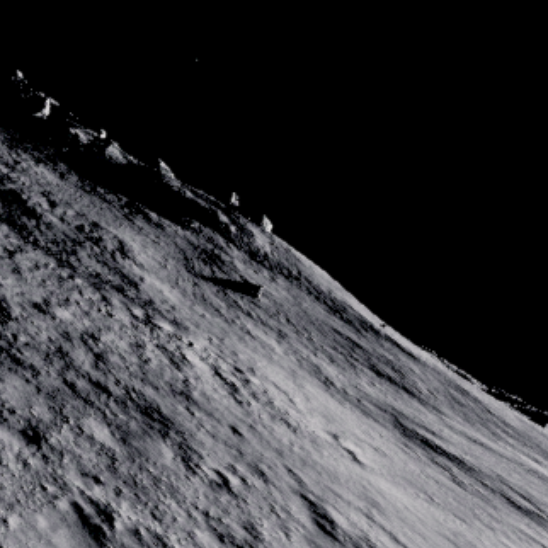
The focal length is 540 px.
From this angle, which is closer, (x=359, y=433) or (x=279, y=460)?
(x=279, y=460)

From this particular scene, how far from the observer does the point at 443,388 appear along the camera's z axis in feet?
185

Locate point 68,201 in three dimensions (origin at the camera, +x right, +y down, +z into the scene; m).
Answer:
(-15.49, -5.34, 40.25)

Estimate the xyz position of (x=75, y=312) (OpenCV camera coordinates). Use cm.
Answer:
(-682, 133, 1792)

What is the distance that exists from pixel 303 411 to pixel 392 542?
9299 mm

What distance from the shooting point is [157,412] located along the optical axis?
12.7 m

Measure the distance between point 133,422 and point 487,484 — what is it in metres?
22.0

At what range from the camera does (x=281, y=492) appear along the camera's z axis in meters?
11.7

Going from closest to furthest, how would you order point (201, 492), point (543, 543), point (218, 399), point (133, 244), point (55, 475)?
1. point (55, 475)
2. point (201, 492)
3. point (218, 399)
4. point (543, 543)
5. point (133, 244)

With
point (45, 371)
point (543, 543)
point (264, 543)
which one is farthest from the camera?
point (543, 543)

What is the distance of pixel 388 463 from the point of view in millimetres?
20547

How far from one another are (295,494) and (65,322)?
8857 millimetres

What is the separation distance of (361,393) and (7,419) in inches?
1072

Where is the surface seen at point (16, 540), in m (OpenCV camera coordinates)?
(-3.00, 3.11, 5.64)

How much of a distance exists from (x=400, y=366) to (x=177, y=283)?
2764 centimetres

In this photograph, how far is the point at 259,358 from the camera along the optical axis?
27.5 meters

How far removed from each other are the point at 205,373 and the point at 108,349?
433 centimetres

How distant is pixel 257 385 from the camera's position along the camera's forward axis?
851 inches

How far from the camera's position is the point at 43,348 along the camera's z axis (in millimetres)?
12992

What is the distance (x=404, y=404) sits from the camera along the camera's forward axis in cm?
3885

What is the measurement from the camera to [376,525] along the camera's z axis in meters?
13.0

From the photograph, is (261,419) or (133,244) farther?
(133,244)
